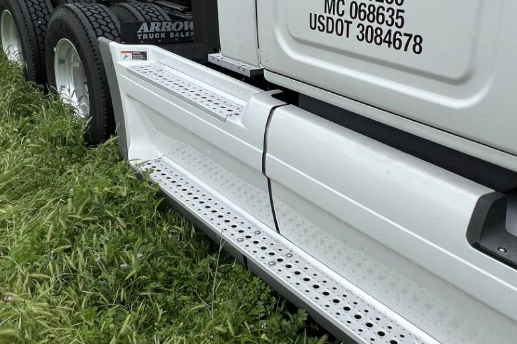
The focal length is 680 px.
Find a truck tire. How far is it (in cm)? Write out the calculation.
Position in the image: (81, 65)
Opposite edges: (72, 4), (94, 145)
Apparent size = √((94 − 72)² + (145 − 4)²) = 143 px
Physical size ≈ 102.7 cm
Distance from the camera = focal length × physical size / apparent size = 680 × 102.7 / 143 = 488.4 cm
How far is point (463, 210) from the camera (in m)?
2.621
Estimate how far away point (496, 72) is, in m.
2.444
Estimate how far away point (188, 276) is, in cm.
369.5
